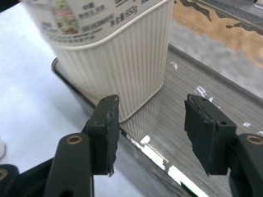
* **estimated depth of the metal tray at (226, 103) (centimeters):** 20.1
* **estimated depth of the point at (219, 73) (centimeters):** 22.1
* **estimated depth of the point at (162, 118) (centimeters):** 19.9
